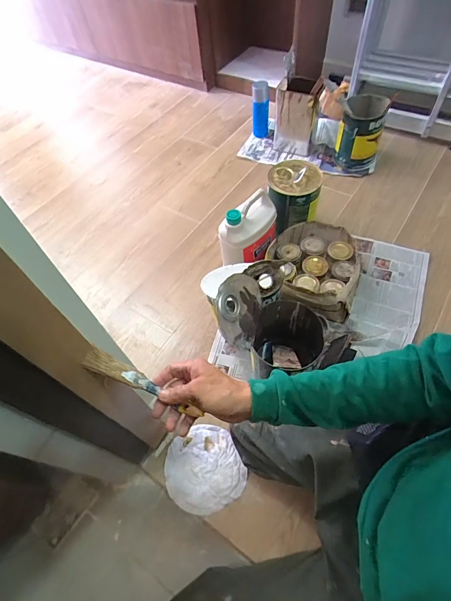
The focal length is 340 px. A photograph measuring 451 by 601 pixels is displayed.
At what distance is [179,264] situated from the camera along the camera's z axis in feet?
3.797

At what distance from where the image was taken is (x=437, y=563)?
31.7 cm

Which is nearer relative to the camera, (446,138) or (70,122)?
(446,138)

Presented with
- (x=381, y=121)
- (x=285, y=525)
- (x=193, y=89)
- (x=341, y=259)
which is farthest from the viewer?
(x=193, y=89)

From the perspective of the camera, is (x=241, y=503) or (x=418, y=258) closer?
(x=241, y=503)

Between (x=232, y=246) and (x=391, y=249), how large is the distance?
552 mm

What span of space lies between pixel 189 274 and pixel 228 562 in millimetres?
781

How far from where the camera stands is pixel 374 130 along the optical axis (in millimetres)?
1277

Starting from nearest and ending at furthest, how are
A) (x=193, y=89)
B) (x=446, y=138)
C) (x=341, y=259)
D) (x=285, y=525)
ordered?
(x=285, y=525) < (x=341, y=259) < (x=446, y=138) < (x=193, y=89)

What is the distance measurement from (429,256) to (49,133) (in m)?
1.776

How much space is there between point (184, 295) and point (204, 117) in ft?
3.787

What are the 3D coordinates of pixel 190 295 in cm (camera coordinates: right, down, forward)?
(-11.1, -1.7, 107.6)

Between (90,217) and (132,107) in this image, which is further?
(132,107)

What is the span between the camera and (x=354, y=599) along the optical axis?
17.58 inches

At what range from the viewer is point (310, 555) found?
525 millimetres

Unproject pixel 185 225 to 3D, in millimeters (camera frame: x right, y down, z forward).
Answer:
(-150, -283, 1258)

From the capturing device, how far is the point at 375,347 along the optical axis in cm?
90.8

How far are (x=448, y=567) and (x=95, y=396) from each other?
1.463 feet

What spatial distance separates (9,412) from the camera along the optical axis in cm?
40.2

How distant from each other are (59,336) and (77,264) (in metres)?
0.814

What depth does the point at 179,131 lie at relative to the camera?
1678 mm

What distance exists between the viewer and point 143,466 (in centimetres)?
80.7

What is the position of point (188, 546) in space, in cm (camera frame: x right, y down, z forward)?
(-8.2, 54.4, 74.3)
